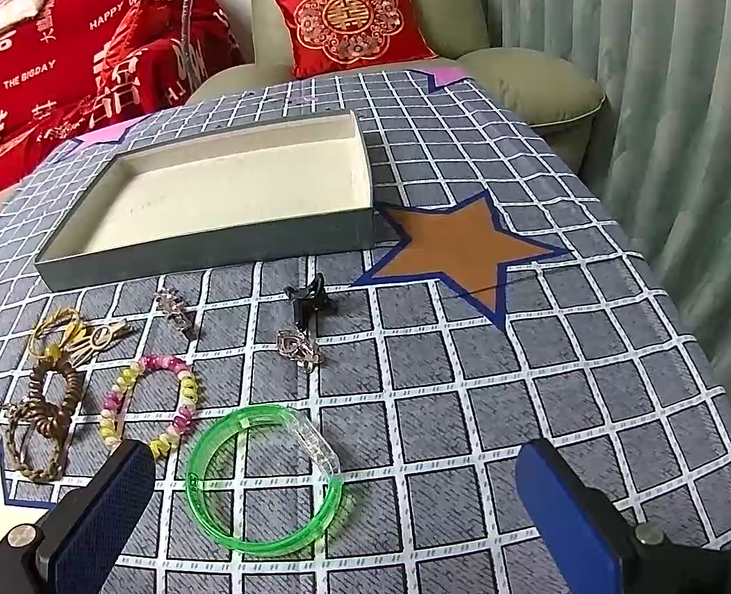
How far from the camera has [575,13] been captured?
837mm

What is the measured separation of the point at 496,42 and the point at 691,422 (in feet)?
4.923

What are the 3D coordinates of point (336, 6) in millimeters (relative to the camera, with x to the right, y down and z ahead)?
(-66, -851, 1040)

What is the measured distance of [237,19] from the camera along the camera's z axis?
1.462m

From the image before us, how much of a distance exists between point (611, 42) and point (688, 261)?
520 millimetres

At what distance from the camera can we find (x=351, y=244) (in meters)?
0.307

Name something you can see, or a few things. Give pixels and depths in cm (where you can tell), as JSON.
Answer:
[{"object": "black clip", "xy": [306, 297], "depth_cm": 26.0}, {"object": "green bangle", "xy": [261, 481]}]

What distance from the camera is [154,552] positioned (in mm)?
163

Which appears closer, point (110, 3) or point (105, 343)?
point (105, 343)

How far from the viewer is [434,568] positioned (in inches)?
6.27

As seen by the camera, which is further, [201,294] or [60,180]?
[60,180]

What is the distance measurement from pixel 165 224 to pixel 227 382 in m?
0.200

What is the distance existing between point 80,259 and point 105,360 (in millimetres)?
98

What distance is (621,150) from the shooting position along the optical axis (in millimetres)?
805

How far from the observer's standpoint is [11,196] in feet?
1.630

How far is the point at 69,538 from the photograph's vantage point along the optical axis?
5.6 centimetres

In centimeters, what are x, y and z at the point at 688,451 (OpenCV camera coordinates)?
(18.6, 8.3, 18.0)

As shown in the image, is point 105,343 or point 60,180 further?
point 60,180
